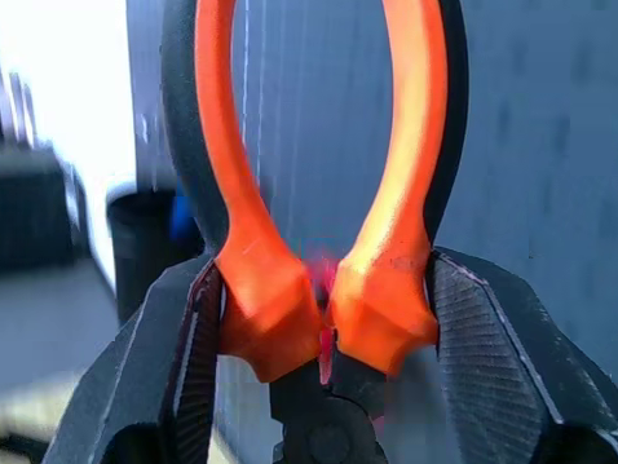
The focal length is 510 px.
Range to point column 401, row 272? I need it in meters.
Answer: Roughly 0.090 m.
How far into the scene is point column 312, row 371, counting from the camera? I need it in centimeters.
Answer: Roughly 9.1 cm.
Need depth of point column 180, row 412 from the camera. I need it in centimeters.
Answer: Roughly 6.3 cm.
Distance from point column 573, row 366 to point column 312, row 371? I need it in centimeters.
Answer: Roughly 4.2 cm.
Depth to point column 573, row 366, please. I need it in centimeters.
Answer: Roughly 6.7 cm.
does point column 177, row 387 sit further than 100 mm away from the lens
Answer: No.
